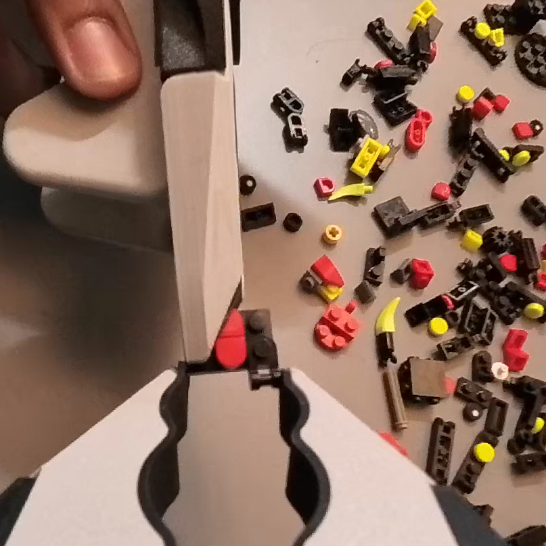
[INFO] the small black-and-red brick assembly at (252, 340) → pixel (532, 543) length: 15.6 cm
[INFO] depth to the small black-and-red brick assembly at (252, 340): 14.3 cm
[INFO] deeper object, pixel (425, 249) vs pixel (532, 543): pixel (425, 249)
[INFO] sensor-to-pixel (339, 155) distance: 28.1 cm
